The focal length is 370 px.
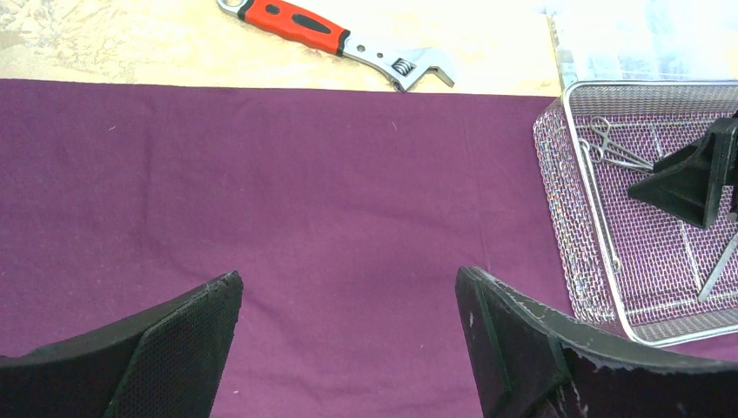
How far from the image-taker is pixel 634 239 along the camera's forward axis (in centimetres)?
40.3

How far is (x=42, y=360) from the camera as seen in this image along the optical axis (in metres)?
0.063

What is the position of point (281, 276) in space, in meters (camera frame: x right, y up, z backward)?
(-0.081, -0.056, -0.326)

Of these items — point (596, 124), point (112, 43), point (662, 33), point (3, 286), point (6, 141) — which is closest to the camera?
point (3, 286)

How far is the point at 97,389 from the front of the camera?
66mm

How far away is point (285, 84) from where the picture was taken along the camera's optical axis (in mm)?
369

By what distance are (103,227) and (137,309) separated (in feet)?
0.242

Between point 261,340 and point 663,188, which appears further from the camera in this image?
point 663,188

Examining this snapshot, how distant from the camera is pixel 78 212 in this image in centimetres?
30.6

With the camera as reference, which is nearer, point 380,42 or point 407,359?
point 407,359

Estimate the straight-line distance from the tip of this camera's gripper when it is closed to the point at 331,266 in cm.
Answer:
19.2

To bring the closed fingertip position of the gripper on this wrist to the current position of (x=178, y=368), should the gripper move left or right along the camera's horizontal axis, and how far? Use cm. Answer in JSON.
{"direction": "left", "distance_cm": 4.2}

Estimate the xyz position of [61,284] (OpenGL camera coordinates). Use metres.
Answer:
(-0.248, -0.057, -0.292)

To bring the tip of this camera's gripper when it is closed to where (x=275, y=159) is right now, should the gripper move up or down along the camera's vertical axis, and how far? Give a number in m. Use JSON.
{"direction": "up", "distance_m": 0.073}

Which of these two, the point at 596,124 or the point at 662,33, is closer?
the point at 596,124

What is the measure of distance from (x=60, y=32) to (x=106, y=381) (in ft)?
1.343

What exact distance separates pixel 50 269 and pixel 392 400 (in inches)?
11.71

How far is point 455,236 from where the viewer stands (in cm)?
36.6

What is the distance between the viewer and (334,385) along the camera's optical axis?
315mm

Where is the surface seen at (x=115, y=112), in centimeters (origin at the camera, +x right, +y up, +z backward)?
(-23.1, 8.9, -33.0)

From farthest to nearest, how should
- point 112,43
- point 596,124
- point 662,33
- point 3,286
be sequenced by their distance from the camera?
1. point 662,33
2. point 596,124
3. point 112,43
4. point 3,286

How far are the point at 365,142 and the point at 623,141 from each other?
1.008 ft

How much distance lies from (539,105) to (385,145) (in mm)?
190

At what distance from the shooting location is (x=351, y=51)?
38.2cm

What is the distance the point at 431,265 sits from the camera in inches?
13.97

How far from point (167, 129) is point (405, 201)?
22.8cm

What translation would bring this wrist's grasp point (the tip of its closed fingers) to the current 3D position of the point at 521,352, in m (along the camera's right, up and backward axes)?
(0.043, -0.009, 0.060)
